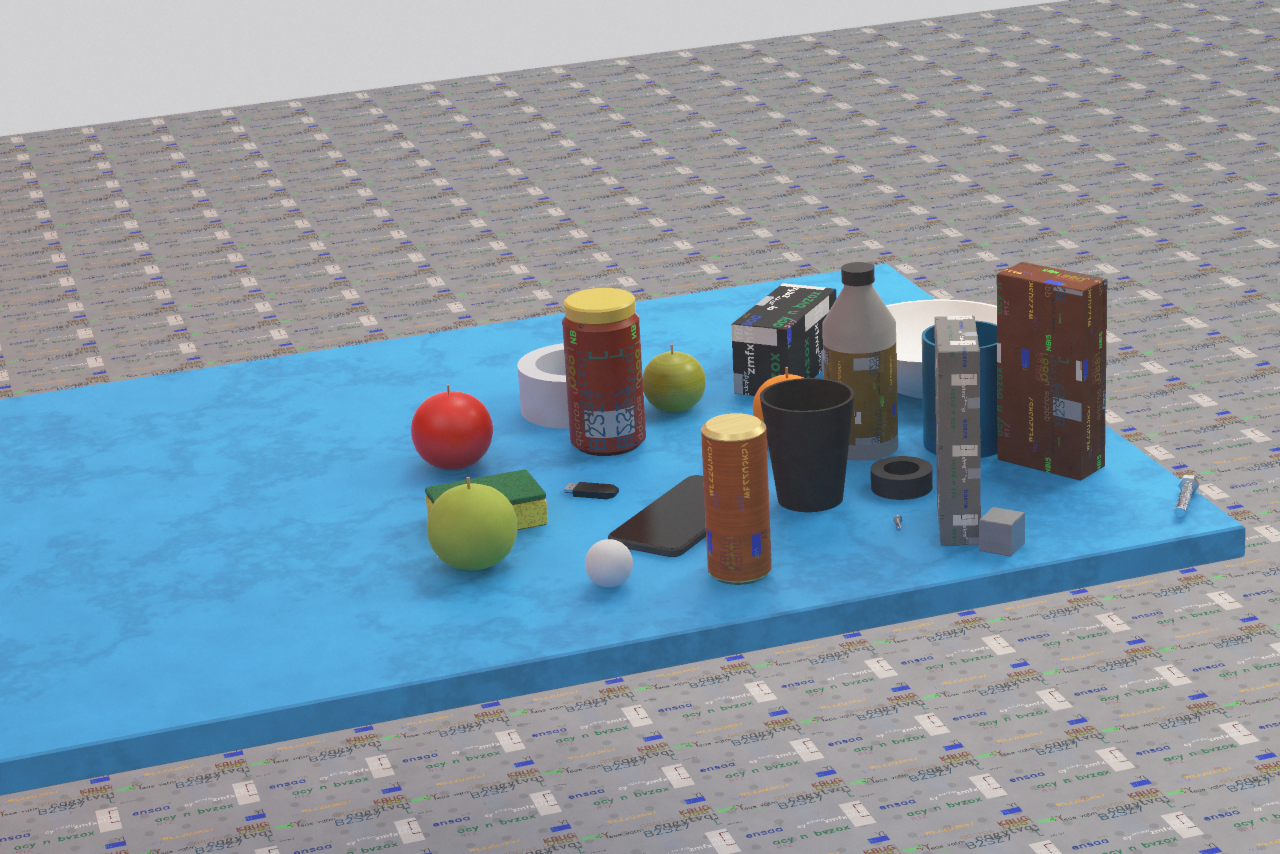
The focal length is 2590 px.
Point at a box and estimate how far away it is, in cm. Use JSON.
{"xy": [780, 336], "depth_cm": 249.8}
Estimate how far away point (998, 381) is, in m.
2.324
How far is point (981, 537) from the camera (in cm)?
216.6
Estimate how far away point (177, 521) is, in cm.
232.4
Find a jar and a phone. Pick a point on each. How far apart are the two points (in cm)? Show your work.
Jar: pixel (603, 371), depth ≈ 237.5 cm
Phone: pixel (668, 521), depth ≈ 224.4 cm
Offset across the image ≈ 14.5 cm
Depth offset = 237.5 − 224.4 = 13.1 cm
Straight-line distance = √(offset across the image² + depth offset²) = √(14.5² + 13.1²) = 19.5 cm
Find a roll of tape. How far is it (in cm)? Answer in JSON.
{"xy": [901, 477], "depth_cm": 227.9}
